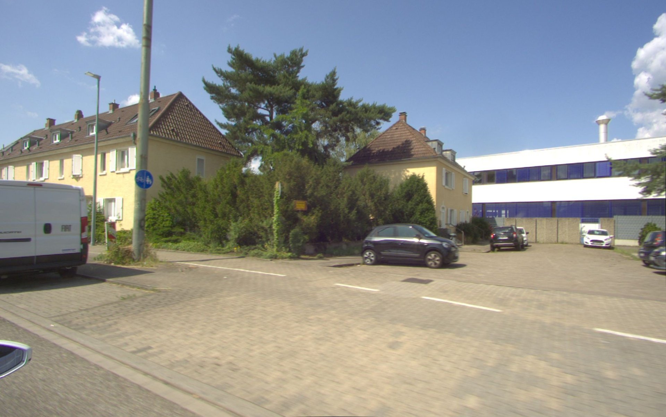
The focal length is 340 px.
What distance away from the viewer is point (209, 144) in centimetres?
2399

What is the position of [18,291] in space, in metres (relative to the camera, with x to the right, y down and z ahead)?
(-6.22, 1.44, 6.72)

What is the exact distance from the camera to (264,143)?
22.5 m

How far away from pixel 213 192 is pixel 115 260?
6.71 meters

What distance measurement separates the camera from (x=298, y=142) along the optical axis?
68.2 feet

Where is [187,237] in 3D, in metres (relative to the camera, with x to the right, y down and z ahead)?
(-7.30, 1.08, 17.01)

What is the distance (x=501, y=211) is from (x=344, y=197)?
3102 centimetres

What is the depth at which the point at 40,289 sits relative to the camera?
6876mm

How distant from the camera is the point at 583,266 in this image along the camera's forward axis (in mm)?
13110

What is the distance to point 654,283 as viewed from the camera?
9.17 meters

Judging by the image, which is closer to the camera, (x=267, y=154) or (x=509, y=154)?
(x=267, y=154)

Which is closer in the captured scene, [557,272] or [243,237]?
[557,272]

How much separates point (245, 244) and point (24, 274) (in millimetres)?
7908

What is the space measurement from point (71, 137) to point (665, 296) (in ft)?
112

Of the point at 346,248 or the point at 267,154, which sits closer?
the point at 346,248

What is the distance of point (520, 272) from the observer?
1084 centimetres

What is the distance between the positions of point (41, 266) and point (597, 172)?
44.5 meters

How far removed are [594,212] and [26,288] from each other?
44.3 meters

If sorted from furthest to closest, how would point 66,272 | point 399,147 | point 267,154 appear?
1. point 399,147
2. point 267,154
3. point 66,272

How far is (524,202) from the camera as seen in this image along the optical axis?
131 feet

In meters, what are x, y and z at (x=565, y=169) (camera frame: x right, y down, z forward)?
(28.03, -5.26, 41.09)

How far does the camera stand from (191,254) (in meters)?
12.9

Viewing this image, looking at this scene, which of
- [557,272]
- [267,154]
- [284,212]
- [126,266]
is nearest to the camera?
[126,266]
